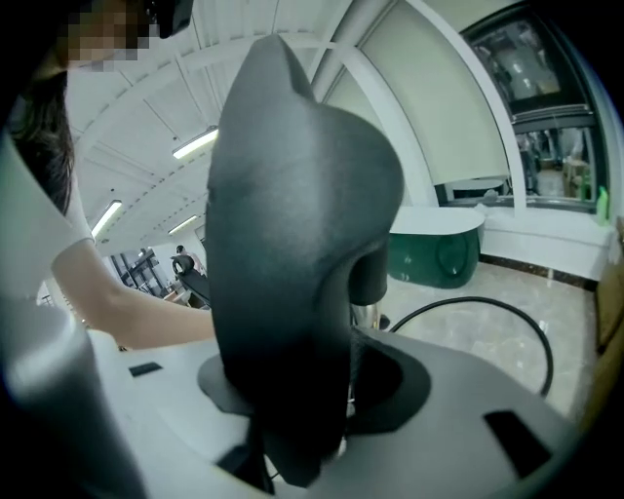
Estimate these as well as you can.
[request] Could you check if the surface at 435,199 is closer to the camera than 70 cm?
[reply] no
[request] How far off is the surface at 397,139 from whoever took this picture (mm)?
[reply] 1110 mm
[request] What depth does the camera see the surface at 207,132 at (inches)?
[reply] 52.7 in
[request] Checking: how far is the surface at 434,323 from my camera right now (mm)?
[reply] 742 mm
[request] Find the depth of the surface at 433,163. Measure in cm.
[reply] 105.1 cm
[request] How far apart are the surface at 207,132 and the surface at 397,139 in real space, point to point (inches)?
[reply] 88.1 in
